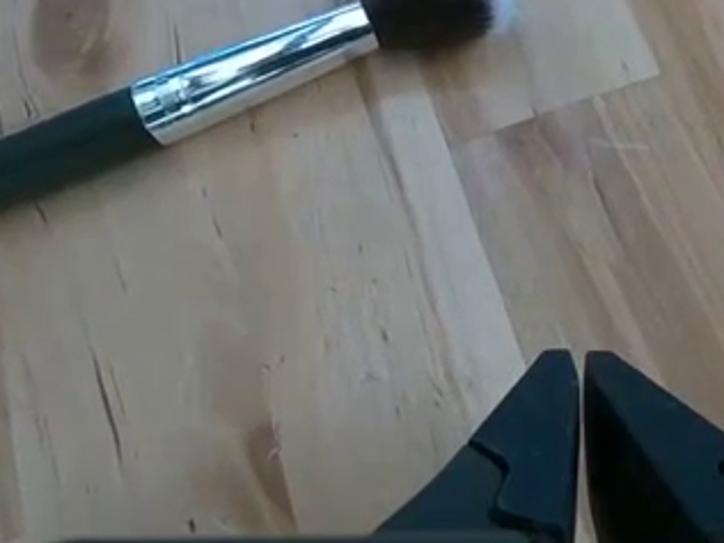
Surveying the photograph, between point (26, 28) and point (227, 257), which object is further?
point (26, 28)

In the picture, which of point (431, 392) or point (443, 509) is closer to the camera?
point (443, 509)

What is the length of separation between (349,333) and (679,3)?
0.090 meters

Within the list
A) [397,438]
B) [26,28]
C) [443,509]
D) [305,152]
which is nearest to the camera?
[443,509]

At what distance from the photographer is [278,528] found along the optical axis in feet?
0.410

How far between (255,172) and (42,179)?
3.8cm

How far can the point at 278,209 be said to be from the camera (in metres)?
0.143

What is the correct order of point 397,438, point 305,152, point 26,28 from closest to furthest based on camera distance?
point 397,438, point 305,152, point 26,28

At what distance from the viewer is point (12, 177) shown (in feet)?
0.494

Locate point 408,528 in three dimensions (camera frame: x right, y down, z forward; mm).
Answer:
(4, 20, 59)

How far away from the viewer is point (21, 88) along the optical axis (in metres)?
0.166

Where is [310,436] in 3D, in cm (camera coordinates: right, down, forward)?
(-0.8, 2.7, 12.8)

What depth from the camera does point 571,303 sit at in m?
0.124

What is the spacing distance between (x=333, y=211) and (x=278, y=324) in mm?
23

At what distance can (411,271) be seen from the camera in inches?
5.23

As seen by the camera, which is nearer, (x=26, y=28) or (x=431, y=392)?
(x=431, y=392)

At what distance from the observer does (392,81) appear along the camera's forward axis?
0.146 meters

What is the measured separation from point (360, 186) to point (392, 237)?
0.012 meters

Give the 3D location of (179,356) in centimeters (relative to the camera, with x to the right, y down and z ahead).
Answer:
(-3.1, 1.5, 13.9)

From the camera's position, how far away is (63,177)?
0.496 ft

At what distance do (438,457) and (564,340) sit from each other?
0.028 m

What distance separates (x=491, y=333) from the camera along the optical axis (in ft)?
0.412

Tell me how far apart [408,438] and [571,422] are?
0.050 meters
